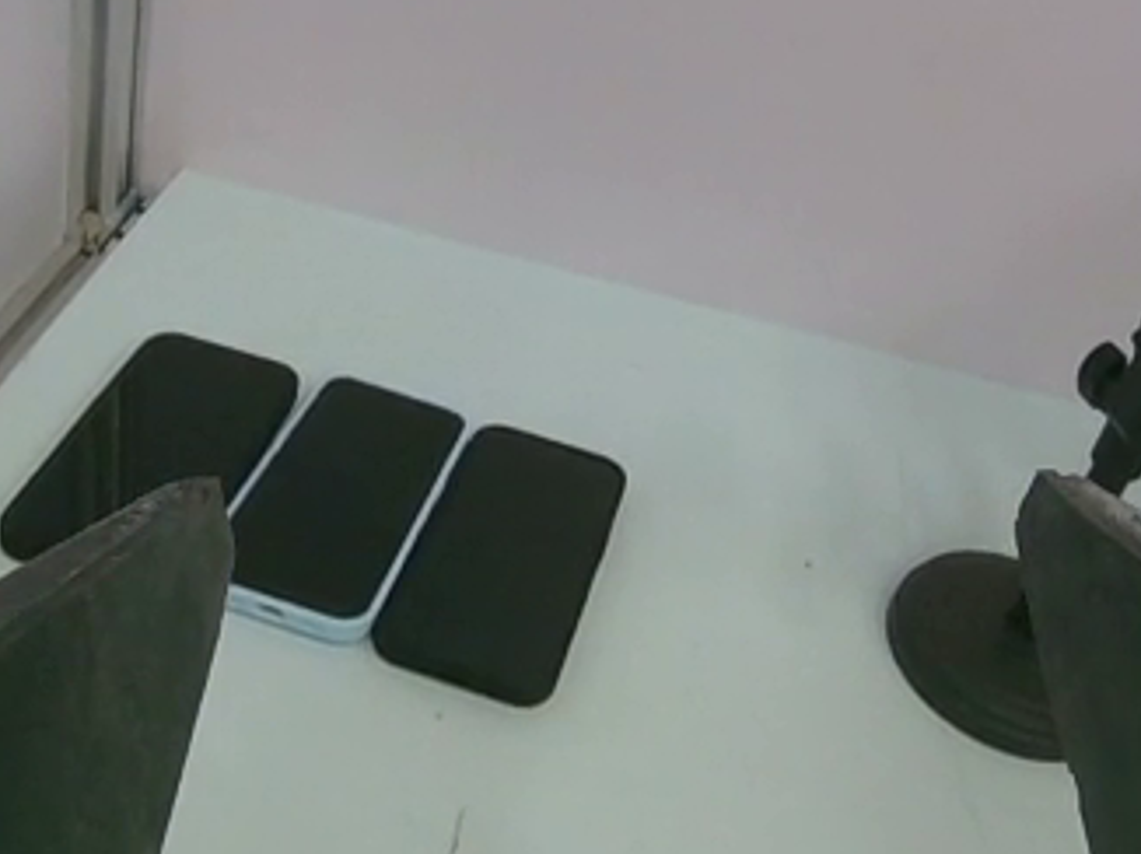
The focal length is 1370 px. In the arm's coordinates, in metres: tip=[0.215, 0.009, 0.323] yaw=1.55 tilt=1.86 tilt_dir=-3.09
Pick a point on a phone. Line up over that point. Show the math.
Phone: at (327, 519)
Spot straight below the gripper: below the image
Offset right in the image: about -0.058 m
Offset up in the image: about 0.313 m
Image right, in the arm's axes = (cos(yaw), sin(yaw)) = (cos(1.55), sin(1.55)) = (0.021, 1.000)
Image up, in the arm's axes = (-sin(yaw), cos(yaw)) = (-1.000, 0.021)
Move = offset right * image right + offset up * image up = -0.058 * (0.021, 1.000) + 0.313 * (-1.000, 0.021) = (-0.314, -0.051) m
New position = tip + move = (0.215, 0.009) + (-0.314, -0.051) = (-0.099, -0.042) m
Length of the move = sqrt((-0.314)^2 + (-0.051)^2) = 0.318 m
Lined up already (within 0.02 m)? 0.318 >= 0.02, so no
